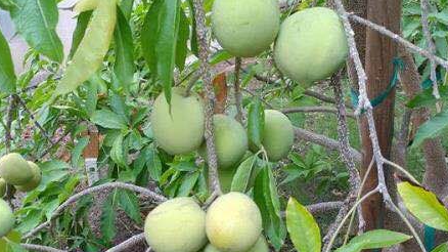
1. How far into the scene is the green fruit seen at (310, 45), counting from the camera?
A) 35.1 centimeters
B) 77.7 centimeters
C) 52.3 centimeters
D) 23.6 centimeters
B
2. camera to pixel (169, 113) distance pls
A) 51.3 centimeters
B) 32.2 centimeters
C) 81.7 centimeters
C
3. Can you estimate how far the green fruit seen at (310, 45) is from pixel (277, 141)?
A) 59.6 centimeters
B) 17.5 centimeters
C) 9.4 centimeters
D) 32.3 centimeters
B
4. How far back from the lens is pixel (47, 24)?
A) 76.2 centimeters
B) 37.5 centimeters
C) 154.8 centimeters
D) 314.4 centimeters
A
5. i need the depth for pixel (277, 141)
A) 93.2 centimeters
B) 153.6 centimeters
A
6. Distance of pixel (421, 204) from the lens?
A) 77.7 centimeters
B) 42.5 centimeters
A
